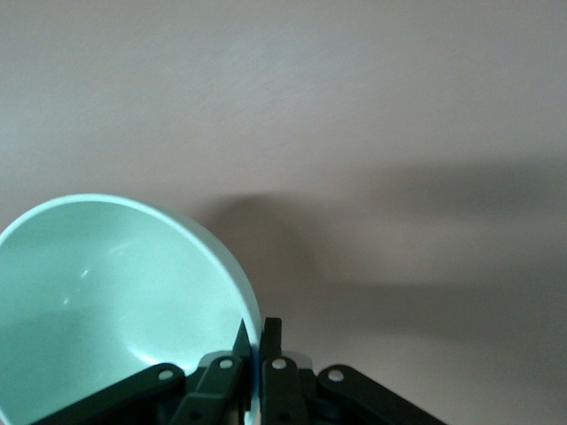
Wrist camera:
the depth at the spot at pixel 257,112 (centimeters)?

The spot at pixel 257,112 sits about 21cm away.

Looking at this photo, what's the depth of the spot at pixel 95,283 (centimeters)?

17cm or so.

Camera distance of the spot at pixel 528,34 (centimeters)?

The camera is 17cm from the spot at pixel 528,34.

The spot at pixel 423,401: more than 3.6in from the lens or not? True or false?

true

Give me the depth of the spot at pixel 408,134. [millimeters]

192mm or so.

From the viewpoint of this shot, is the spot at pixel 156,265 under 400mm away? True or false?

true

